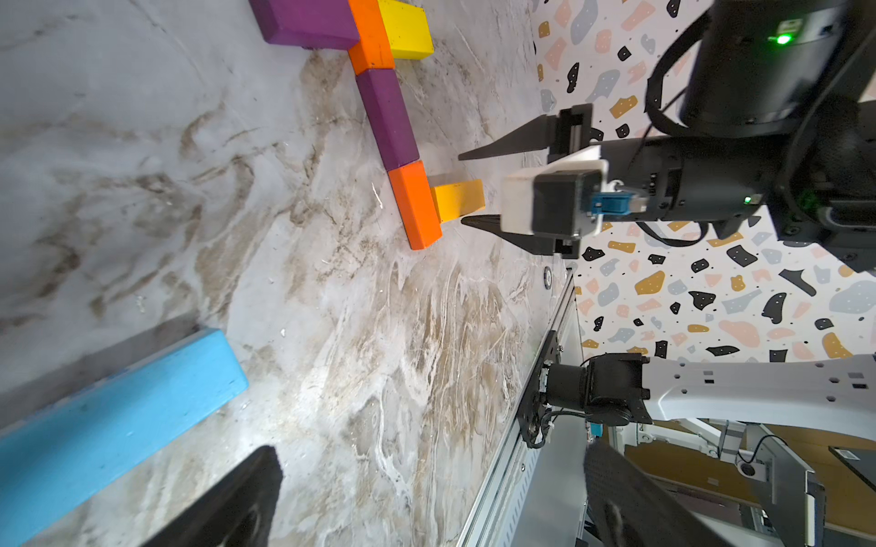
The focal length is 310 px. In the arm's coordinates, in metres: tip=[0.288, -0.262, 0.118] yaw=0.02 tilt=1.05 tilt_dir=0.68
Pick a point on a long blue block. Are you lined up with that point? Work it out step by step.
Long blue block: pixel (83, 441)
Spot straight below the gripper: (265, 402)
Gap right in the picture ≈ -0.064 m
Gap up in the picture ≈ 0.004 m
Picture right, in the arm's axes = (cos(yaw), sin(yaw)) = (cos(0.02), sin(0.02)) = (1.000, 0.020)
Picture up, in the arm's axes = (-sin(yaw), cos(yaw)) = (-0.020, 1.000)
Move = gap right × picture right + gap up × picture up = -0.064 × (1.000, 0.020) + 0.004 × (-0.020, 1.000) = (-0.064, 0.003) m
Target = tip + move = (0.288, -0.262) + (-0.064, 0.003) = (0.224, -0.259) m
Distance to move = √((-0.064)² + 0.003²) = 0.064 m
Lined up (within 0.02 m)? 0.064 ≥ 0.02, so no
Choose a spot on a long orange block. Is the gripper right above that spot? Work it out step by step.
Long orange block: pixel (409, 179)
Spot straight below the gripper: (265, 402)
Gap right in the picture ≈ 0.091 m
Gap up in the picture ≈ 0.136 m
Picture right, in the arm's axes = (cos(yaw), sin(yaw)) = (cos(0.02), sin(0.02)) = (1.000, 0.020)
Picture up, in the arm's axes = (-sin(yaw), cos(yaw)) = (-0.020, 1.000)
Move = gap right × picture right + gap up × picture up = 0.091 × (1.000, 0.020) + 0.136 × (-0.020, 1.000) = (0.088, 0.138) m
Target = tip + move = (0.288, -0.262) + (0.088, 0.138) = (0.376, -0.124) m
Distance to move = √(0.088² + 0.138²) = 0.164 m
Lined up (within 0.02 m)? 0.164 ≥ 0.02, so no
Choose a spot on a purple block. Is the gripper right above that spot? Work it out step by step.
Purple block: pixel (378, 82)
Spot straight below the gripper: (265, 402)
Gap right in the picture ≈ 0.057 m
Gap up in the picture ≈ 0.189 m
Picture right, in the arm's axes = (cos(yaw), sin(yaw)) = (cos(0.02), sin(0.02)) = (1.000, 0.020)
Picture up, in the arm's axes = (-sin(yaw), cos(yaw)) = (-0.020, 1.000)
Move = gap right × picture right + gap up × picture up = 0.057 × (1.000, 0.020) + 0.189 × (-0.020, 1.000) = (0.053, 0.190) m
Target = tip + move = (0.288, -0.262) + (0.053, 0.190) = (0.341, -0.072) m
Distance to move = √(0.053² + 0.190²) = 0.197 m
Lined up (within 0.02 m)? 0.197 ≥ 0.02, so no
